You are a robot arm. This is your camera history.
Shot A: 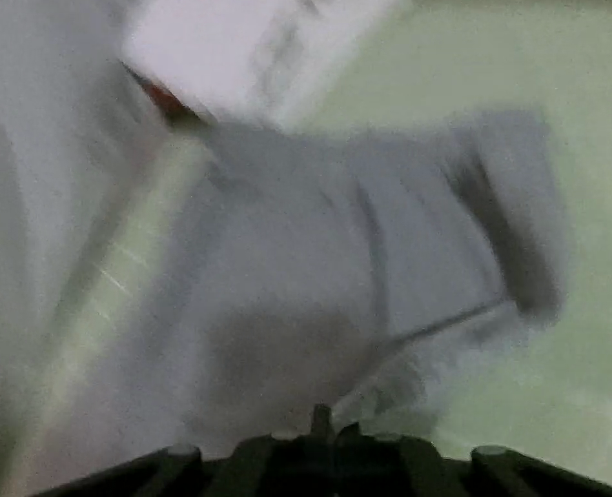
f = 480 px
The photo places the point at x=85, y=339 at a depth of 524 millimetres.
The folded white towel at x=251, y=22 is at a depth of 416 millimetres.
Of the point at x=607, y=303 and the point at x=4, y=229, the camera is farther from the point at x=4, y=229.
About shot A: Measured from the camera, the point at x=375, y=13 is 438 millimetres away.
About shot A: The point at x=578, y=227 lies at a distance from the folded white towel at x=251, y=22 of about 347 millimetres.
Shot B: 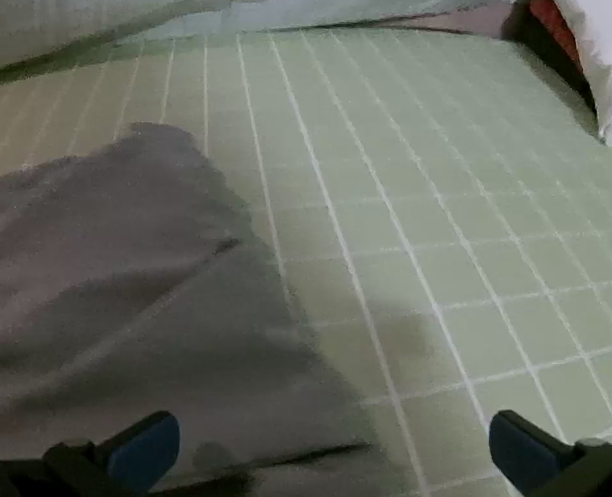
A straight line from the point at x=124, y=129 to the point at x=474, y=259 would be 295 millimetres long.
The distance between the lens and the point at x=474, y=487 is 174 millimetres.
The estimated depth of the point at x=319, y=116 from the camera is 392 millimetres.
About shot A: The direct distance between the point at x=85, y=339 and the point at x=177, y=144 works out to 284 millimetres.
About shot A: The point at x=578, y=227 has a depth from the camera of 202 millimetres.
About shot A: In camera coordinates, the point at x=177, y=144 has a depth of 632 millimetres.
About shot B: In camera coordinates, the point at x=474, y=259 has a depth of 272 millimetres.
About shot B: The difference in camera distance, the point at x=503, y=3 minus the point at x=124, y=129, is 197 millimetres.
